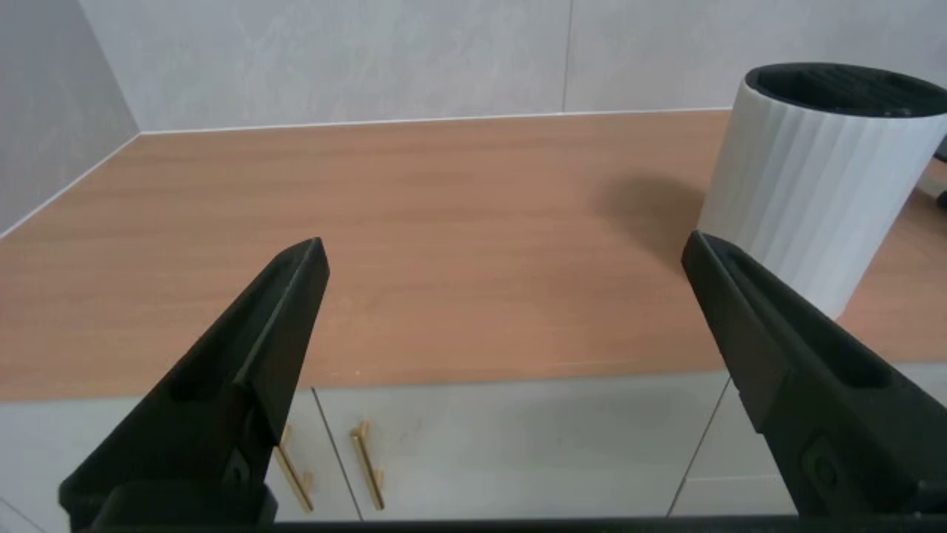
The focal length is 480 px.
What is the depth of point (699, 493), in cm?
64.5
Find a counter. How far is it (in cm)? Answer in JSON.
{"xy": [444, 222], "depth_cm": 61.4}
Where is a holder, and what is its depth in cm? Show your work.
Pixel: (821, 178)
Opposite edges: (733, 112), (900, 209)
Size in pixels = sqrt((900 - 733)**2 + (209 - 112)**2) = 193 px
Physical size ~ 15.4 cm
Distance = focal length * physical size / size in pixels = 480 * 15.4 / 193 = 38.3 cm
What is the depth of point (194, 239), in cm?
59.9
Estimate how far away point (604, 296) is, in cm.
49.5
